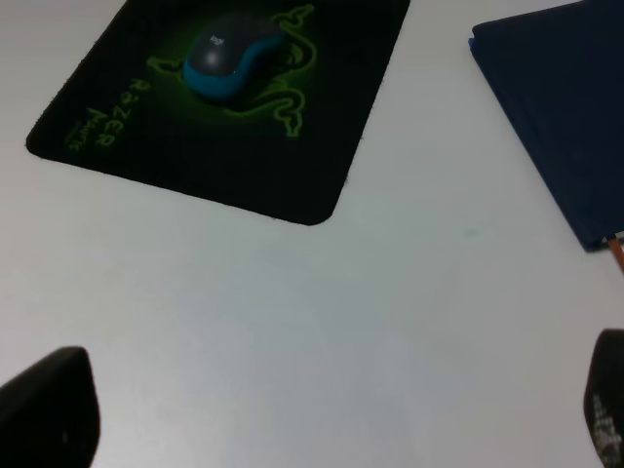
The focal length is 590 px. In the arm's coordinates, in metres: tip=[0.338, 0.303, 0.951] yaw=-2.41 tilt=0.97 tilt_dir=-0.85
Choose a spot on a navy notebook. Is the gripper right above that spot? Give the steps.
Navy notebook: at (551, 63)
Where the gripper would land: below the picture
Gap right in the picture ≈ 0.182 m
Gap up in the picture ≈ 0.316 m
Picture right, in the arm's axes = (cos(yaw), sin(yaw)) = (cos(-2.41), sin(-2.41)) = (-0.744, -0.668)
Picture up, in the arm's axes = (-sin(yaw), cos(yaw)) = (0.668, -0.744)
Move = gap right × picture right + gap up × picture up = 0.182 × (-0.744, -0.668) + 0.316 × (0.668, -0.744) = (0.076, -0.357) m
Target = tip + move = (0.338, 0.303) + (0.076, -0.357) = (0.414, -0.054) m
Length of the move = √(0.076² + (-0.357)²) = 0.365 m
Lined up (within 0.02 m)? 0.365 ≥ 0.02, so no
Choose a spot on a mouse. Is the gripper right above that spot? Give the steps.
Mouse: at (221, 58)
Where the gripper would land: below the picture
Gap right in the picture ≈ -0.071 m
Gap up in the picture ≈ 0.313 m
Picture right, in the arm's axes = (cos(yaw), sin(yaw)) = (cos(-2.41), sin(-2.41)) = (-0.744, -0.668)
Picture up, in the arm's axes = (-sin(yaw), cos(yaw)) = (0.668, -0.744)
Move = gap right × picture right + gap up × picture up = -0.071 × (-0.744, -0.668) + 0.313 × (0.668, -0.744) = (0.262, -0.185) m
Target = tip + move = (0.338, 0.303) + (0.262, -0.185) = (0.600, 0.118) m
Length of the move = √(0.262² + (-0.185)²) = 0.321 m
Lined up (within 0.02 m)? 0.321 ≥ 0.02, so no
